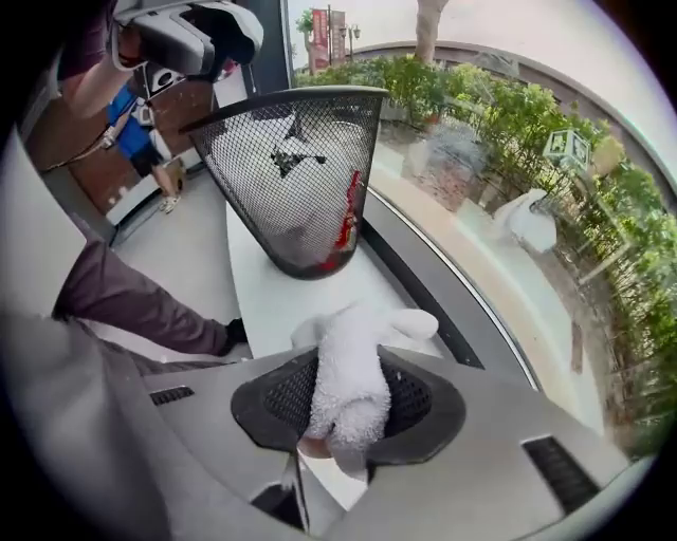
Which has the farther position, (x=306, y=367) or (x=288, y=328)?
(x=288, y=328)

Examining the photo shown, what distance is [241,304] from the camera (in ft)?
0.80

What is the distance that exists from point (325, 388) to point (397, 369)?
0.04 metres

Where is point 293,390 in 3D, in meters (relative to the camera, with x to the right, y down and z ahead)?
(-0.025, 0.062, 0.067)

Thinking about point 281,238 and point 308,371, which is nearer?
point 308,371

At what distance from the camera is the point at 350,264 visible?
0.947 ft

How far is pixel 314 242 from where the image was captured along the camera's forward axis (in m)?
0.21

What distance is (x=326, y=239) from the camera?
0.22 m

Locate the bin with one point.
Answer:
(297, 170)

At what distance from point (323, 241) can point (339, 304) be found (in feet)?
0.34

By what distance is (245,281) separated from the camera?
268mm

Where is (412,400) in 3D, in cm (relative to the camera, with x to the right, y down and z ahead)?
(3.0, 5.9, 5.5)

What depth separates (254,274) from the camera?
27.7cm

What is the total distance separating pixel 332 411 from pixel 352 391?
0.049ft

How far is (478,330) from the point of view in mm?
183

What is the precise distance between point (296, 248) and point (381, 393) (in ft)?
0.64

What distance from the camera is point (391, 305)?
248 millimetres

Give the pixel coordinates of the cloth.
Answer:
[349, 371]
